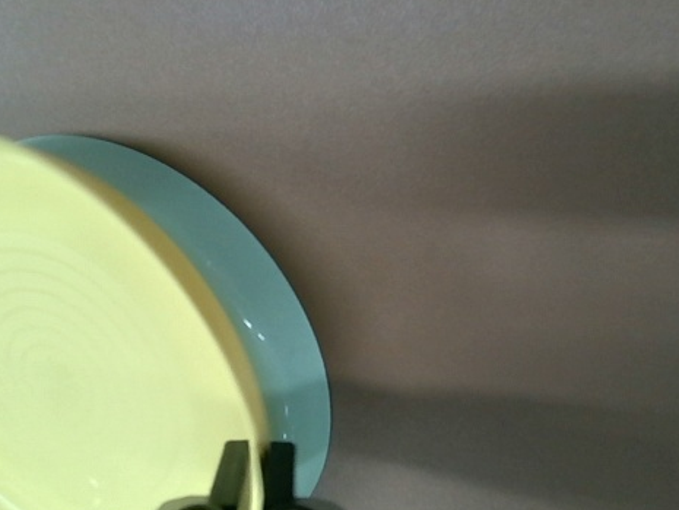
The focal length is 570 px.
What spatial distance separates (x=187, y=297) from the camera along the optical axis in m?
0.141

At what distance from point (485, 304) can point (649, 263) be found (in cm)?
3.9

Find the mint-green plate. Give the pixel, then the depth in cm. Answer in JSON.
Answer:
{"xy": [253, 301], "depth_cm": 16.7}

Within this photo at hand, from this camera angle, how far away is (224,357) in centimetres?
14.3

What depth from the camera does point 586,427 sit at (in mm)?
156

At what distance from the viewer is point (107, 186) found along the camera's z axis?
0.151m

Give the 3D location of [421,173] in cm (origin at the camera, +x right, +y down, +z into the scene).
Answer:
(2.1, -2.1, 14.6)

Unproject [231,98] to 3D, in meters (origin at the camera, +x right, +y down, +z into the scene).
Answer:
(-0.031, -0.044, 0.159)

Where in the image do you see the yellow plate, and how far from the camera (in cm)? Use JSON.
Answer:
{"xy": [34, 360], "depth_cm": 19.5}

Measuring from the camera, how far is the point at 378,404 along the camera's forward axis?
175 mm

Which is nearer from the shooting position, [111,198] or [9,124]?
[111,198]

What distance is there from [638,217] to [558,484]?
0.264ft

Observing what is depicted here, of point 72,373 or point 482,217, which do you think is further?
point 72,373

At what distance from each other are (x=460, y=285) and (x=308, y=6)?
82 mm

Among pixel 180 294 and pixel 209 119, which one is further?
pixel 209 119

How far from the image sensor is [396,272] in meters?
0.161

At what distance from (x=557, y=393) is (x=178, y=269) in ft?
0.348

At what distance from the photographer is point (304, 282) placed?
172 millimetres

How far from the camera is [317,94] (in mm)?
151
